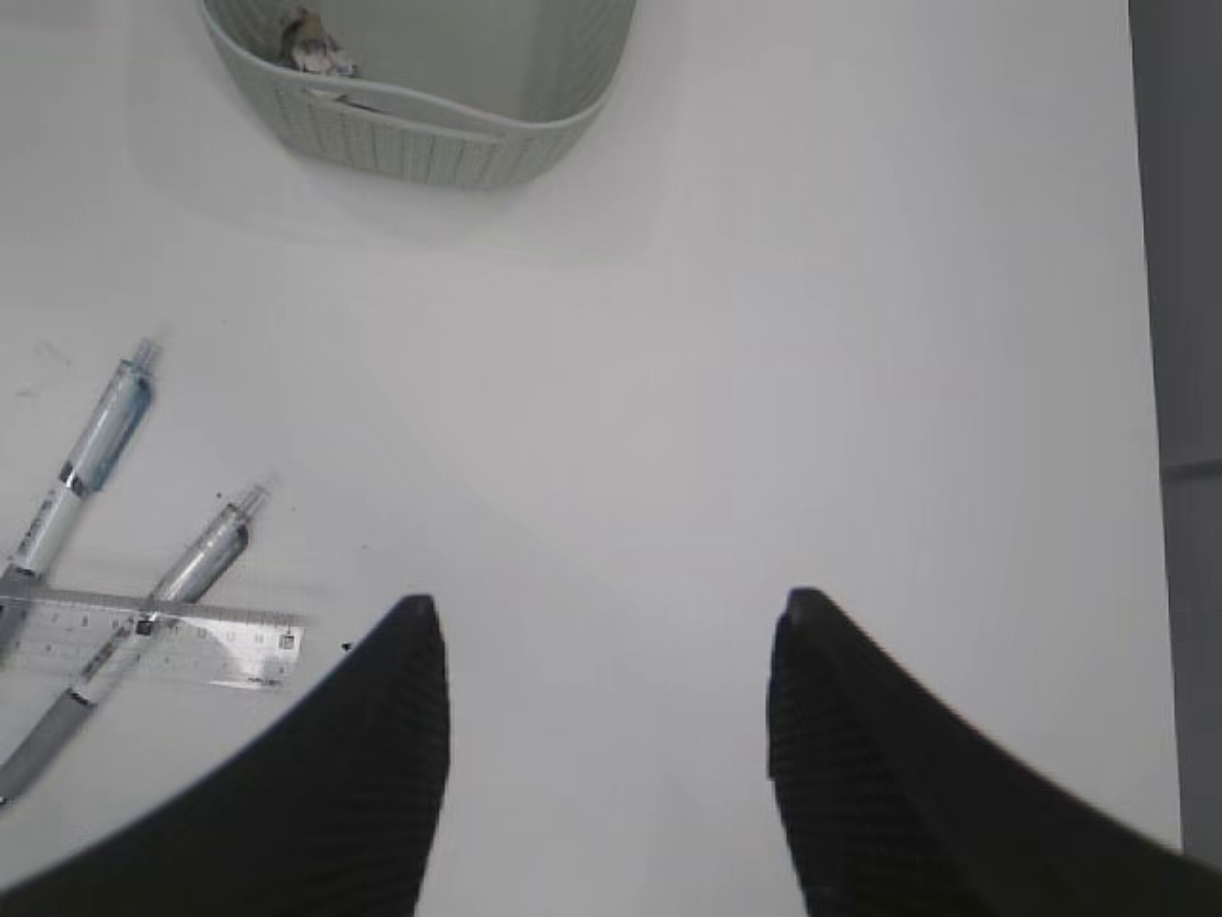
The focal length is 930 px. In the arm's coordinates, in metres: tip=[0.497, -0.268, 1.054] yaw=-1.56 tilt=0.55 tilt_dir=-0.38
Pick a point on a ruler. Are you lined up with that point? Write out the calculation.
Ruler: at (201, 644)
Spot straight below the gripper: (443, 532)
Gap right in the image ≈ -0.088 m
Gap up in the image ≈ -0.039 m
Image right, in the arm's axes = (cos(yaw), sin(yaw)) = (cos(-1.56), sin(-1.56)) = (0.011, -1.000)
Image up, in the arm's axes = (-sin(yaw), cos(yaw)) = (1.000, 0.011)
Move = gap right × image right + gap up × image up = -0.088 × (0.011, -1.000) + (-0.039) × (1.000, 0.011) = (-0.040, 0.088) m
Goal = tip + move = (0.497, -0.268) + (-0.040, 0.088) = (0.457, -0.180) m
Distance to move = √((-0.040)² + 0.088²) = 0.097 m
Lined up (within 0.02 m)? 0.097 ≥ 0.02, so no
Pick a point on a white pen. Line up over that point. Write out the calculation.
White pen: at (222, 543)
Spot straight below the gripper: (443, 532)
Gap right in the image ≈ -0.083 m
Gap up in the image ≈ -0.002 m
Image right, in the arm's axes = (cos(yaw), sin(yaw)) = (cos(-1.56), sin(-1.56)) = (0.011, -1.000)
Image up, in the arm's axes = (-sin(yaw), cos(yaw)) = (1.000, 0.011)
Move = gap right × image right + gap up × image up = -0.083 × (0.011, -1.000) + (-0.002) × (1.000, 0.011) = (-0.003, 0.083) m
Goal = tip + move = (0.497, -0.268) + (-0.003, 0.083) = (0.494, -0.185) m
Distance to move = √((-0.003)² + 0.083²) = 0.083 m
Lined up already (within 0.02 m)? 0.083 ≥ 0.02, so no
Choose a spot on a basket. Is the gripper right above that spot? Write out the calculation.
Basket: at (455, 128)
Spot straight below the gripper: (443, 532)
Gap right in the image ≈ -0.001 m
Gap up in the image ≈ 0.146 m
Image right, in the arm's axes = (cos(yaw), sin(yaw)) = (cos(-1.56), sin(-1.56)) = (0.011, -1.000)
Image up, in the arm's axes = (-sin(yaw), cos(yaw)) = (1.000, 0.011)
Move = gap right × image right + gap up × image up = -0.001 × (0.011, -1.000) + 0.146 × (1.000, 0.011) = (0.146, 0.003) m
Goal = tip + move = (0.497, -0.268) + (0.146, 0.003) = (0.643, -0.265) m
Distance to move = √(0.146² + 0.003²) = 0.146 m
Lined up (within 0.02 m)? 0.146 ≥ 0.02, so no
